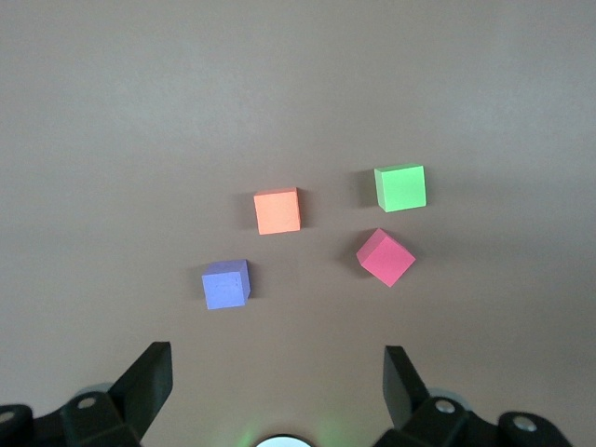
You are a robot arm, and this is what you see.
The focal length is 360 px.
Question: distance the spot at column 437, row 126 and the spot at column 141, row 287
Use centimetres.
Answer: 56.6 centimetres

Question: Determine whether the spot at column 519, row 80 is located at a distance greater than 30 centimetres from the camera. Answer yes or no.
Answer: yes

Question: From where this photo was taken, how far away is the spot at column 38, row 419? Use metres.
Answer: 0.106 metres

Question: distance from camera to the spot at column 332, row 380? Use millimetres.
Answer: 673 millimetres

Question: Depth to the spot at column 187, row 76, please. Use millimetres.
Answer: 551 millimetres

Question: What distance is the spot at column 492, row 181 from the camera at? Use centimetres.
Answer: 58.1 centimetres

